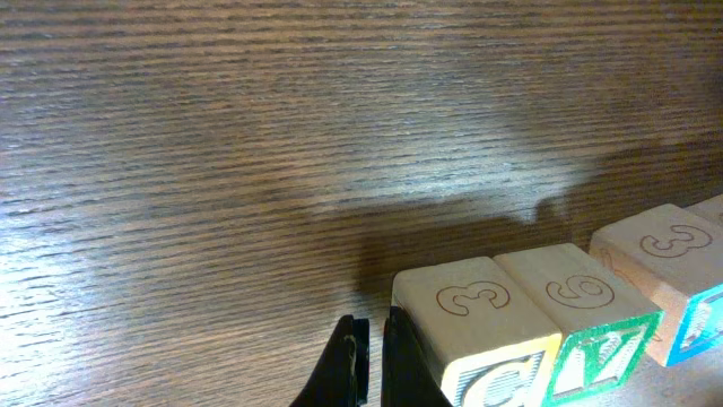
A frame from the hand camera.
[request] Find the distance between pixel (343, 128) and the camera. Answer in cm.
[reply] 7.7 cm.
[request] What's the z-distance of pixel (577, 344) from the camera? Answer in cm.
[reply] 8.4 cm.
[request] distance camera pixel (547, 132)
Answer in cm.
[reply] 9.2 cm.
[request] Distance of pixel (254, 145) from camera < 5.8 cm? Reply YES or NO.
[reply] NO.
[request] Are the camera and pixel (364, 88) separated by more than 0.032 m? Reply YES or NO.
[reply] YES.
